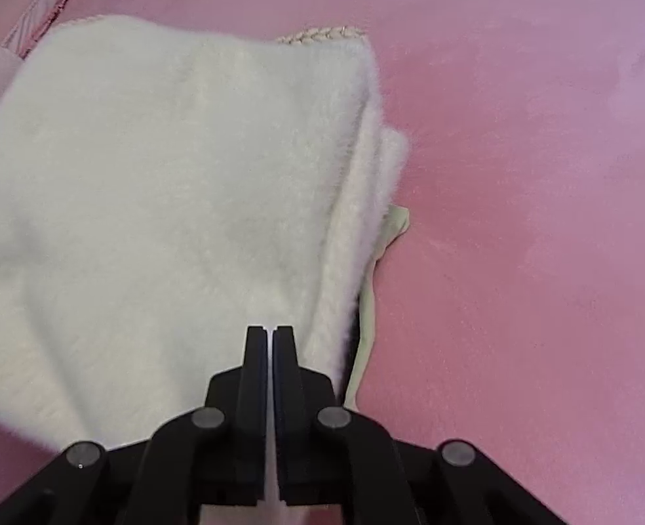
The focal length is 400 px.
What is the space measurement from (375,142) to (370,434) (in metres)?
0.16

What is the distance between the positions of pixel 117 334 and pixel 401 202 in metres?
0.21

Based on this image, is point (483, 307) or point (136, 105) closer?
point (136, 105)

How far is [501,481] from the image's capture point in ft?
0.21

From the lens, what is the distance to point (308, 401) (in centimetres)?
9.5

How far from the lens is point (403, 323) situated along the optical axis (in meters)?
0.25

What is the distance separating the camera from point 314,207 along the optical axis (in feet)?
0.58

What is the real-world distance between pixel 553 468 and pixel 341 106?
235 millimetres

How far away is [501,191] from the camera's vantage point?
280 millimetres

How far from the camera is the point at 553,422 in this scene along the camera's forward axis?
0.642 feet

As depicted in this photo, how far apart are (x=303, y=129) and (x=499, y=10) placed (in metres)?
0.40

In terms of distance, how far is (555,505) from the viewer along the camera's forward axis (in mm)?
170

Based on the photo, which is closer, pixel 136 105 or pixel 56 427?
pixel 56 427

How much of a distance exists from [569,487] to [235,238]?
0.23m

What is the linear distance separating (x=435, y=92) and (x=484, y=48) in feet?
0.34

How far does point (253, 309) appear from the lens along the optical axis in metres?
0.17

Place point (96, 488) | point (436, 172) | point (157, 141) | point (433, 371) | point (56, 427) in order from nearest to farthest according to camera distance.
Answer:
point (96, 488) → point (56, 427) → point (157, 141) → point (433, 371) → point (436, 172)

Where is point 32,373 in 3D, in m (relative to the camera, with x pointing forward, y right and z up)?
(0.156, -0.141, -0.059)

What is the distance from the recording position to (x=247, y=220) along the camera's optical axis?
0.573 feet

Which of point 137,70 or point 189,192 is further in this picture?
point 137,70

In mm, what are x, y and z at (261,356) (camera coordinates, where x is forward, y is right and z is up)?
(109, -16, -26)

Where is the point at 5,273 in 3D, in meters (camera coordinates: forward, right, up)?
(0.169, -0.171, -0.009)

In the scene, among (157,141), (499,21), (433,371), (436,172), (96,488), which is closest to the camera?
(96,488)
